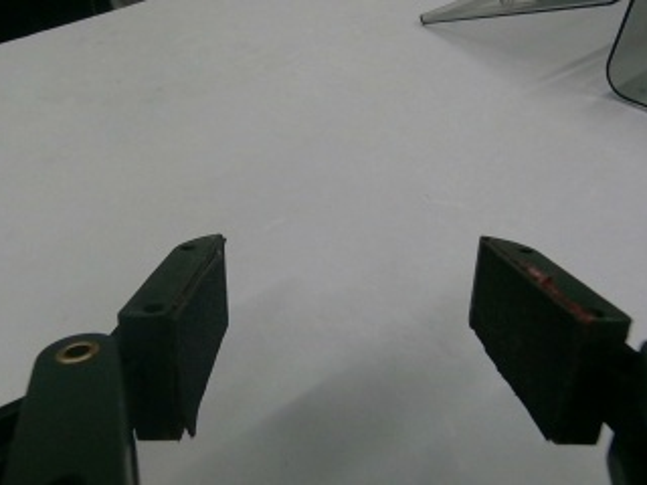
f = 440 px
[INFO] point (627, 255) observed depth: 15.1 centimeters
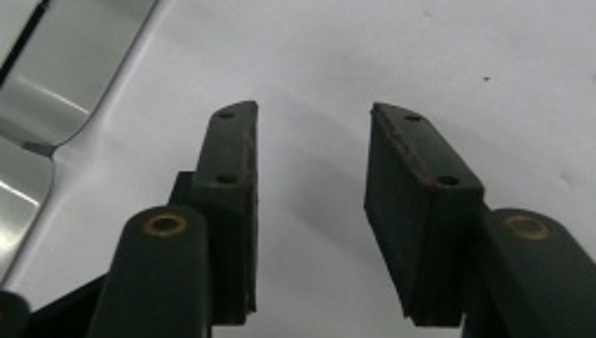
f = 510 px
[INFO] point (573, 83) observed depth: 13.2 centimeters
